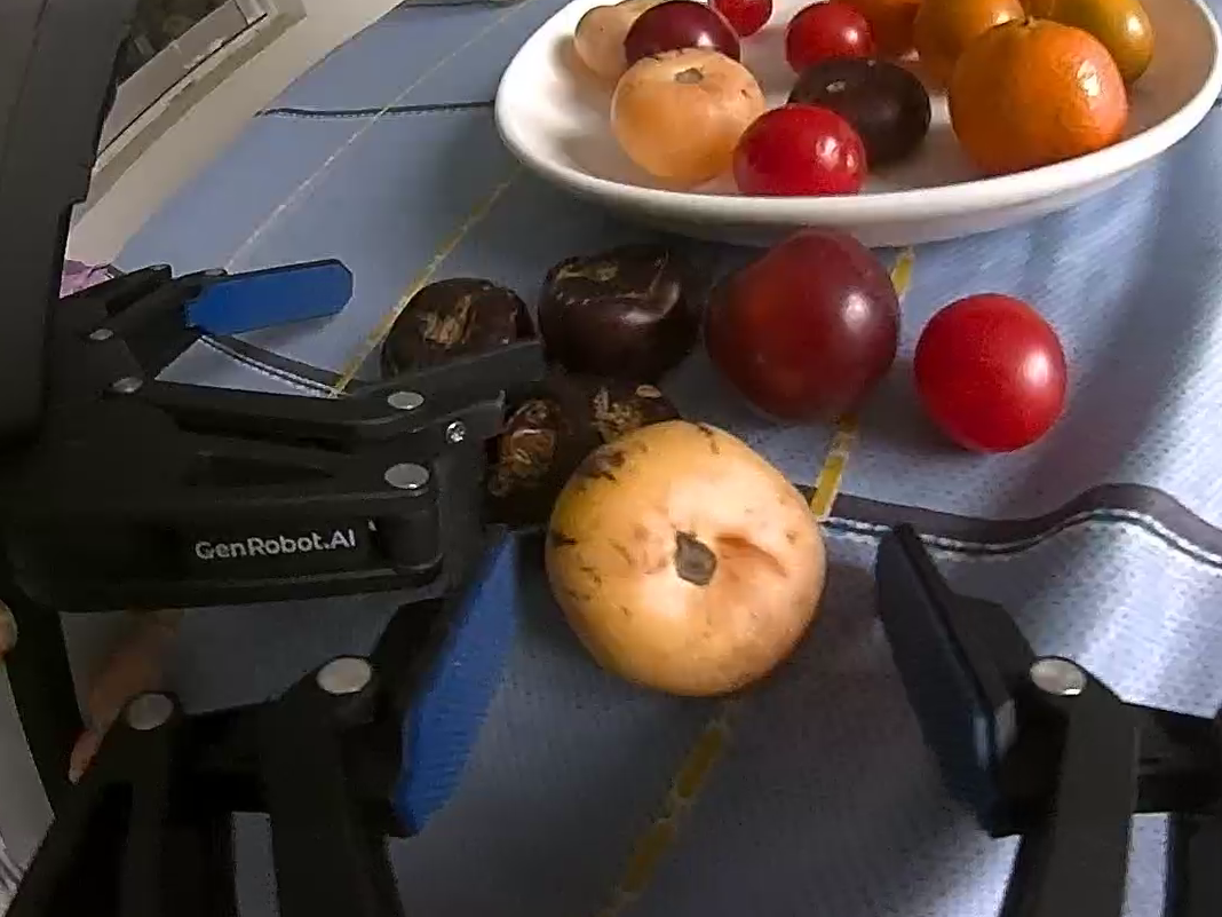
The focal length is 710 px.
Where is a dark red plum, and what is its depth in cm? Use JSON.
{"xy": [802, 326], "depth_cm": 13.3}
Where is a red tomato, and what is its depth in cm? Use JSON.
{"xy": [991, 372], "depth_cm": 12.6}
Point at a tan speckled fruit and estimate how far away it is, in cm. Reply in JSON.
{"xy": [688, 561], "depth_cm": 10.7}
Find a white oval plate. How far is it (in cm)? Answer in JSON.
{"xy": [939, 218], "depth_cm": 14.2}
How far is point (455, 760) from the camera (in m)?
0.08
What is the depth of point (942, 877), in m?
0.09
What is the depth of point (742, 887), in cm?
9.5
